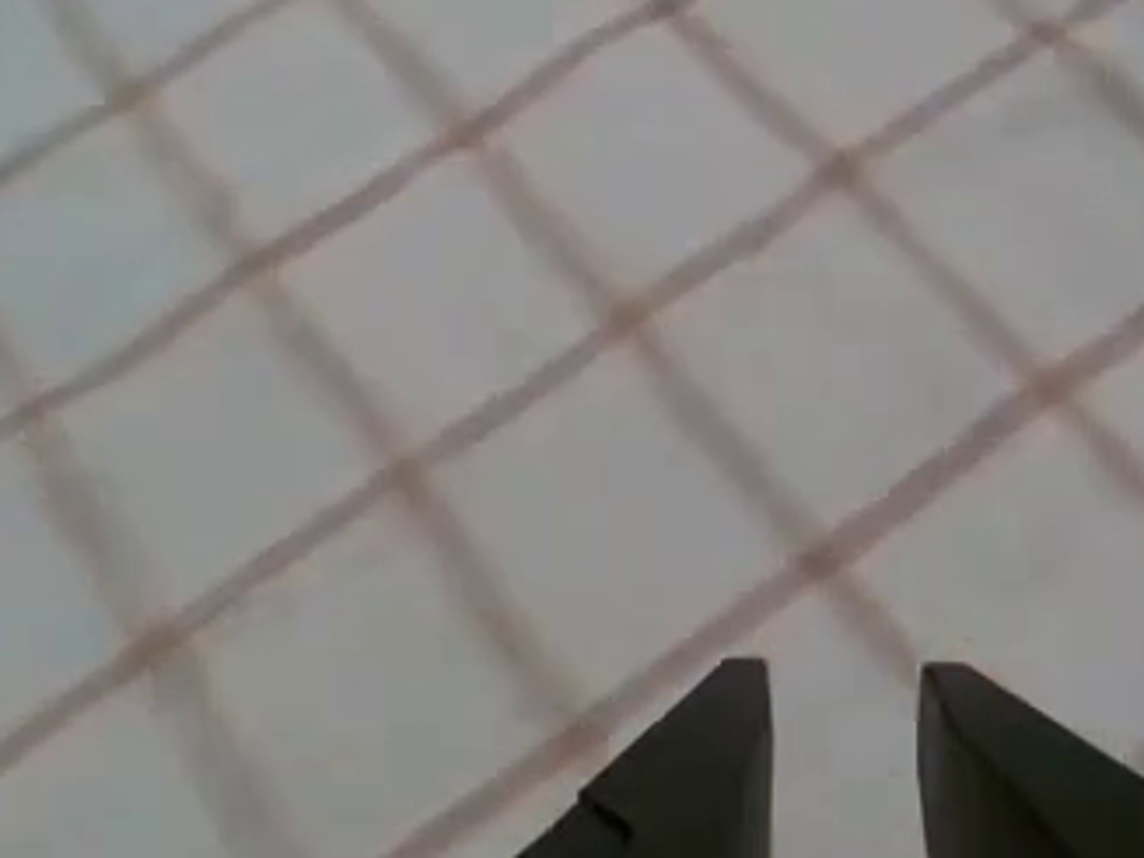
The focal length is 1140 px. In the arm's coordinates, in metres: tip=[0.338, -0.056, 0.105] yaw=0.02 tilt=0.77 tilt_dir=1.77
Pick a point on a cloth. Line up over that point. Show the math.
Cloth: pixel (365, 313)
Spot straight below the gripper: (898, 843)
Gap right in the image ≈ -0.114 m
Gap up in the image ≈ 0.117 m
Image right, in the arm's axes = (cos(yaw), sin(yaw)) = (cos(0.02), sin(0.02)) = (1.000, 0.020)
Image up, in the arm's axes = (-sin(yaw), cos(yaw)) = (-0.020, 1.000)
Move = gap right * image right + gap up * image up = -0.114 * (1.000, 0.020) + 0.117 * (-0.020, 1.000) = (-0.116, 0.115) m
New position = tip + move = (0.338, -0.056) + (-0.116, 0.115) = (0.222, 0.059) m
Distance to move = sqrt((-0.116)^2 + 0.115^2) = 0.163 m
Already lined up (within 0.02 m)? 0.163 >= 0.02, so no
